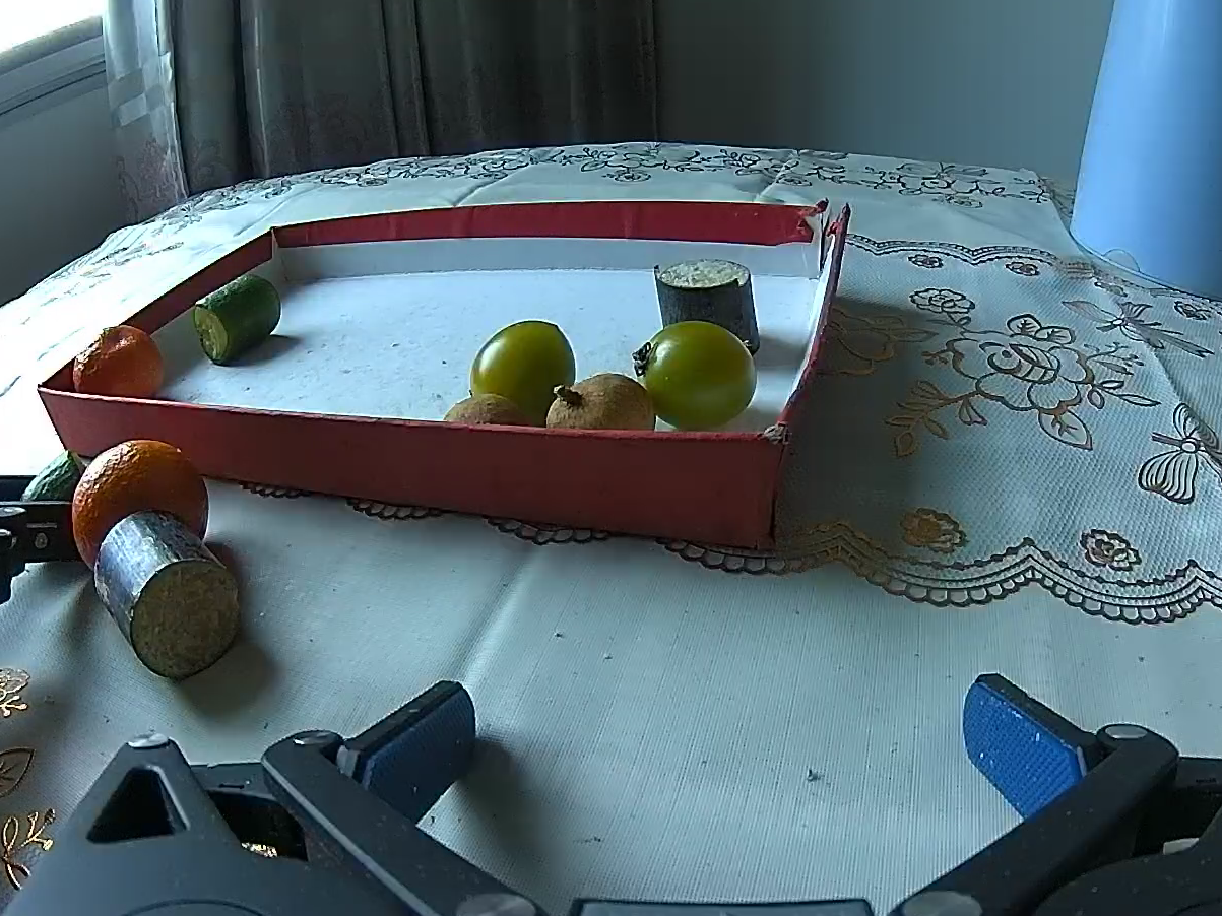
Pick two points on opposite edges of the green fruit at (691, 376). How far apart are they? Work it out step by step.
Actual size ~ 3.1 cm
Opposite edges: (651, 398), (746, 349)
Size in the image = sqrt((746 - 651)**2 + (398 - 349)**2) = 107 px
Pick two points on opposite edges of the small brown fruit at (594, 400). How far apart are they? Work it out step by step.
Actual size ~ 2.7 cm
Opposite edges: (554, 400), (651, 402)
Size in the image = sqrt((651 - 554)**2 + (402 - 400)**2) = 97 px
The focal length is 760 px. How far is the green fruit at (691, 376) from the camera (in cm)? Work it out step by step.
Depth = focal length * actual size / size in the image = 760 * 3.1 / 107 = 22.0 cm
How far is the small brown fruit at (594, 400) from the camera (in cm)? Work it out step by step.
Depth = focal length * actual size / size in the image = 760 * 2.7 / 97 = 21.2 cm
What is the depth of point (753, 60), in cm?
109.8
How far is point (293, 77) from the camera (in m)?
0.71
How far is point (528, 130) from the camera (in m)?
1.12
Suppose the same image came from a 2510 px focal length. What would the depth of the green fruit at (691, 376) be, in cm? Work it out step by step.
Depth = focal length * actual size / size in the image = 2510 * 3.1 / 107 = 72.7 cm
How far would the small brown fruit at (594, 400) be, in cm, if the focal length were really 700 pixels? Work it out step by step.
Depth = focal length * actual size / size in the image = 700 * 2.7 / 97 = 19.5 cm
